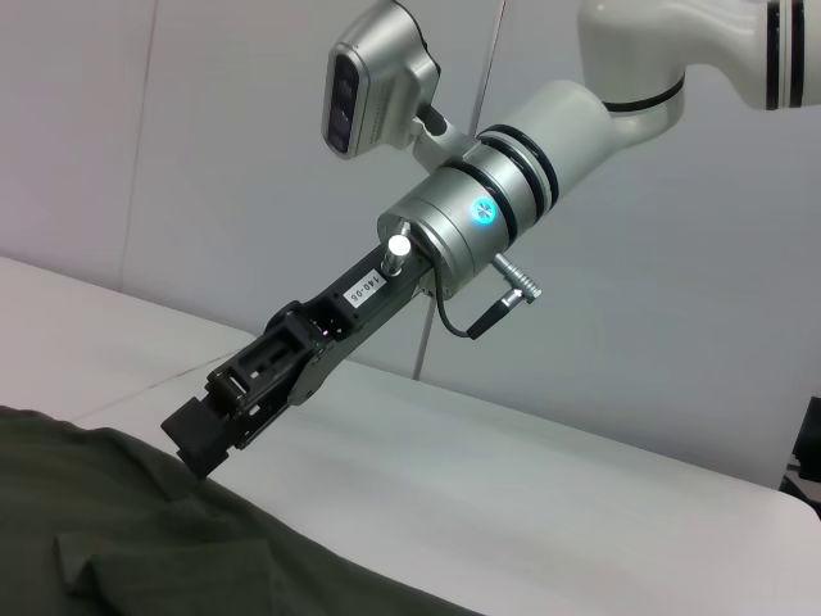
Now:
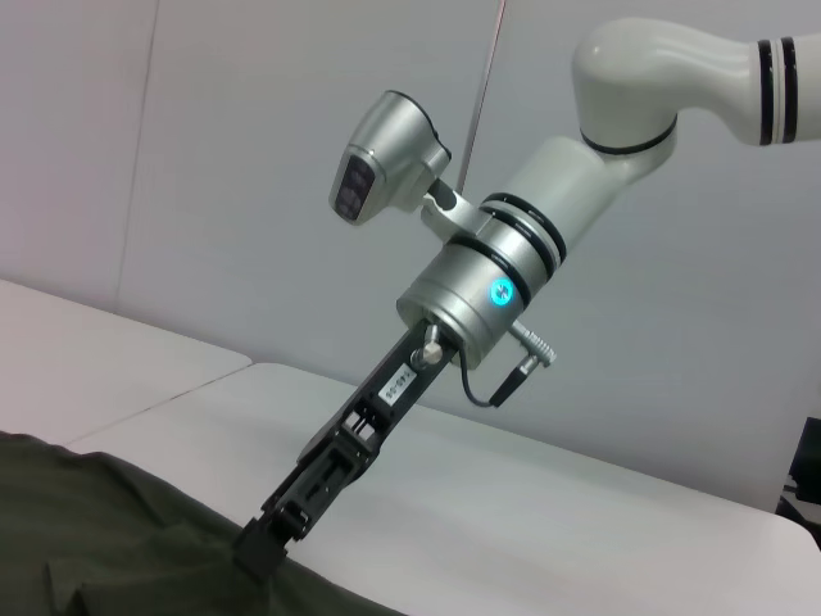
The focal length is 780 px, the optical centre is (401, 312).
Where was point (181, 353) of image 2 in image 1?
[185, 332]
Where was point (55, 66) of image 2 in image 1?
[57, 42]
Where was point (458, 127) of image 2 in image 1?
[463, 105]
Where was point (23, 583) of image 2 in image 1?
[30, 556]
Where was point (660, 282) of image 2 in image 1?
[664, 262]
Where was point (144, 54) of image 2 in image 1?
[146, 31]
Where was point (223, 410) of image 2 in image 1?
hidden
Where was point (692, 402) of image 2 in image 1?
[695, 381]
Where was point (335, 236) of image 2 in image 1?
[339, 215]
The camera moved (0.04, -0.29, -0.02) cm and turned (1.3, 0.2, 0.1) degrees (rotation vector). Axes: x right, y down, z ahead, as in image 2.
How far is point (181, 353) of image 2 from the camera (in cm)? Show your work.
Match in image 1: (185, 332)
Lens distortion: small
Corrected for the turn = (185, 332) rotated by (-1.3, -0.2, -0.1) degrees = (182, 350)
Disparity in y = 350 − 353 = -3 px, too small to triangulate
Estimated depth ≈ 84.1 cm
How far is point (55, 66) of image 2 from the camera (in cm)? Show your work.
Match in image 1: (57, 42)
Lens distortion: small
Corrected for the turn = (57, 42) rotated by (-1.3, -0.2, -0.1) degrees = (56, 62)
Disparity in y = 62 − 66 = -4 px, too small to triangulate
Estimated depth ≈ 90.0 cm
